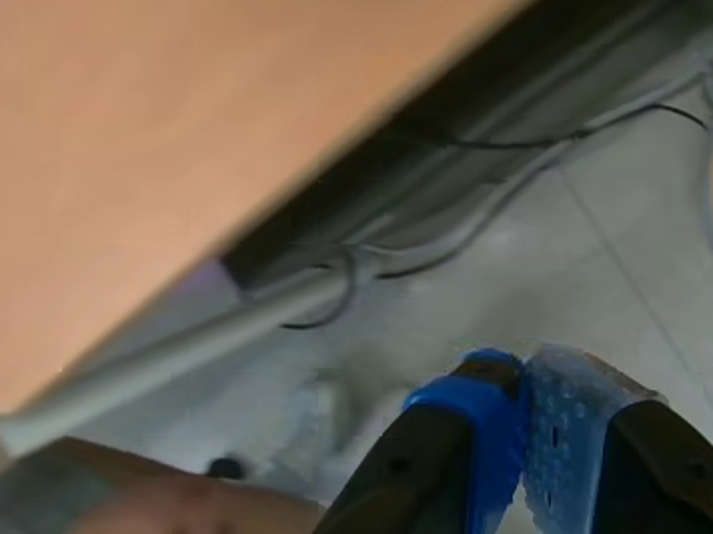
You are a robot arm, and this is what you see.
Prompt: Determine the distance from point 83,121 to point 13,121. (Unit: centimeters) Just the number.
Response: 4.6

Prompt: Distance between point 635,37 and point 141,235 please
(Unit: centimeters) Just the number.
Response: 37.2

Prompt: How distant is point 463,243 from point 585,327, in centimeters? Just the number.
Response: 20.1

Prompt: Is point 83,121 farther from the camera than point 585,327, or is it the other way around?
Response: point 585,327

